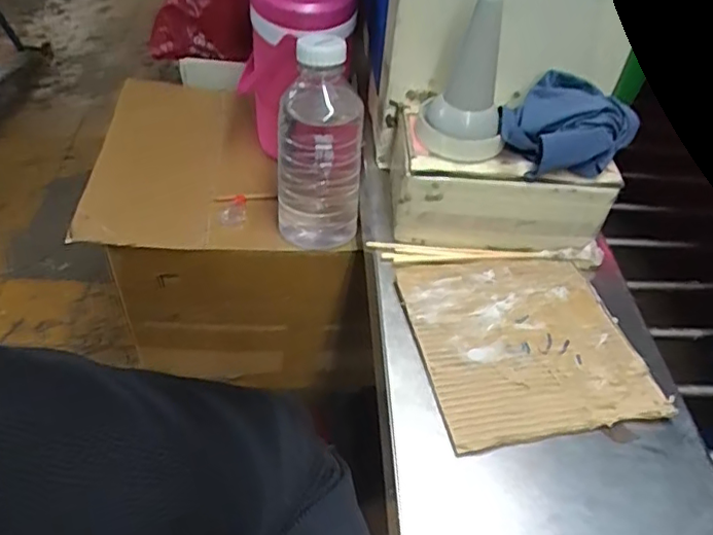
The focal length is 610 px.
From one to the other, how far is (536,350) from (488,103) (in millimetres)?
220

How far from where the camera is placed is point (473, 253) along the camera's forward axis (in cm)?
58.3

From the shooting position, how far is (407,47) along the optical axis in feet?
1.919

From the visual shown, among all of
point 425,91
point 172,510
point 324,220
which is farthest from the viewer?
point 324,220

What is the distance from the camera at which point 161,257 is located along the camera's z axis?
693 mm

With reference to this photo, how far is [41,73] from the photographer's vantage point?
88.95 inches

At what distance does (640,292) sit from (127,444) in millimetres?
582

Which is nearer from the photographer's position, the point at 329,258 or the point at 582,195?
the point at 582,195

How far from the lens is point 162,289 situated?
0.737m

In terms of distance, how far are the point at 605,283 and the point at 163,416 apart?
503 mm

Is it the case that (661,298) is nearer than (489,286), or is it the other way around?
(489,286)

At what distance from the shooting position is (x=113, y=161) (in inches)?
32.09

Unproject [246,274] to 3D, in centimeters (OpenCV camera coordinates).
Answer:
(-13.0, 0.8, 71.8)

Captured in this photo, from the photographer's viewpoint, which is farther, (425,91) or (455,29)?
(425,91)

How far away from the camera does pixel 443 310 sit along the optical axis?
53.0 centimetres

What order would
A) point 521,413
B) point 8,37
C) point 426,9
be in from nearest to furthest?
1. point 521,413
2. point 426,9
3. point 8,37

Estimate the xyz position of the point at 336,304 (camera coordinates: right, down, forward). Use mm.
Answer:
(-25, 47, 780)

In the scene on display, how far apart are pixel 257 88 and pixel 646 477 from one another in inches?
23.54

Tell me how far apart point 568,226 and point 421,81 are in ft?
0.665

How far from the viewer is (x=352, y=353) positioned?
2.835 feet

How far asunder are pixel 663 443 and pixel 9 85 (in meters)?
2.390

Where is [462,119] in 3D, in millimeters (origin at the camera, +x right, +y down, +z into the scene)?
(95, -133, 553)

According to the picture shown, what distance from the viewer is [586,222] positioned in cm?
56.9
